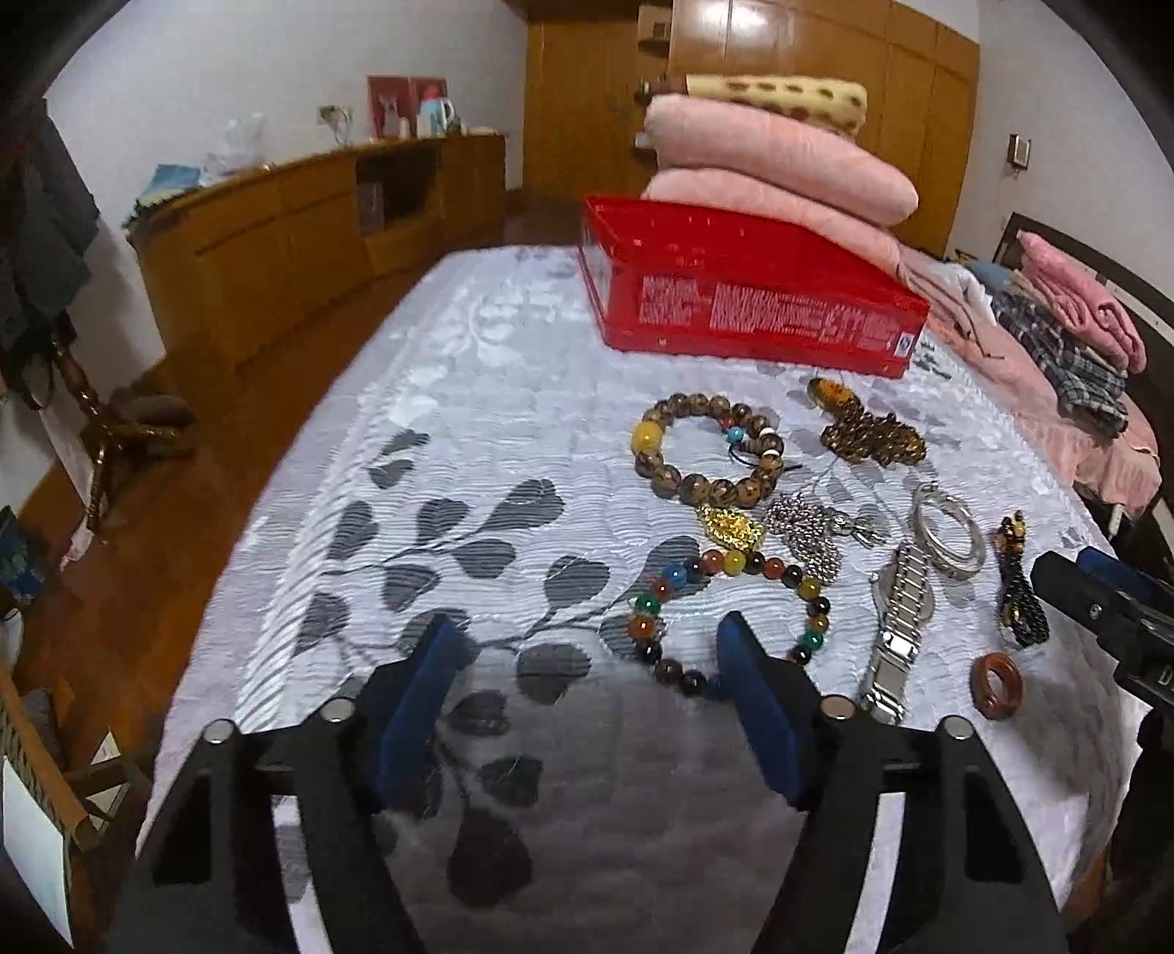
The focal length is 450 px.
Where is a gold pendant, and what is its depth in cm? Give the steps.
Position in the image: (727, 528)
Edge pixels: (700, 521), (762, 538)
Apparent size = sqrt((762 - 700)^2 + (538 - 521)^2) = 64 px
Real size ≈ 2.4 cm
Distance = focal length * real size / apparent size = 450 * 2.4 / 64 = 16.9 cm
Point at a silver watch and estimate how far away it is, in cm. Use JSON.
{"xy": [899, 641], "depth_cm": 12.5}
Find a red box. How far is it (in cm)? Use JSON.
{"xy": [679, 279], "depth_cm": 22.9}
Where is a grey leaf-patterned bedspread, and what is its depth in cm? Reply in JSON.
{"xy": [585, 806], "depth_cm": 9.6}
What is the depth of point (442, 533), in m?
0.156
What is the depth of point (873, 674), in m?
0.119
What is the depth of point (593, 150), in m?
2.903
